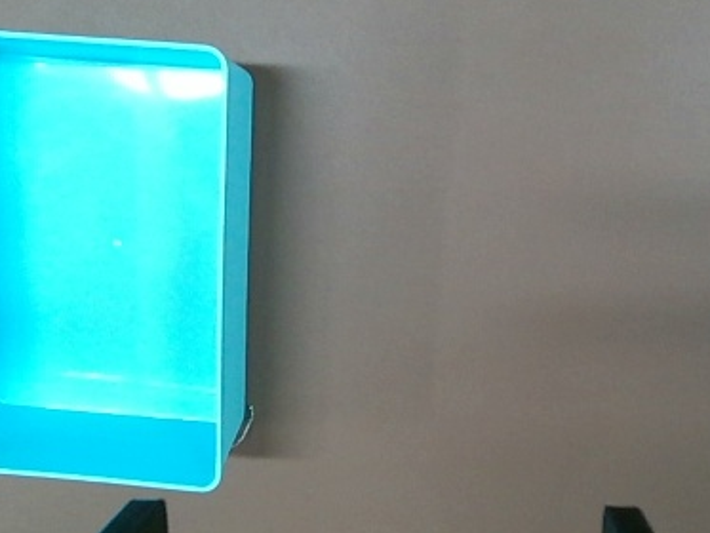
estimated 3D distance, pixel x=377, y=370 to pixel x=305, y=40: 27.5 centimeters
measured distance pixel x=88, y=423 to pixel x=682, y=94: 55.9 centimeters
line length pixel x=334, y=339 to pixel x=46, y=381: 25.5 centimeters
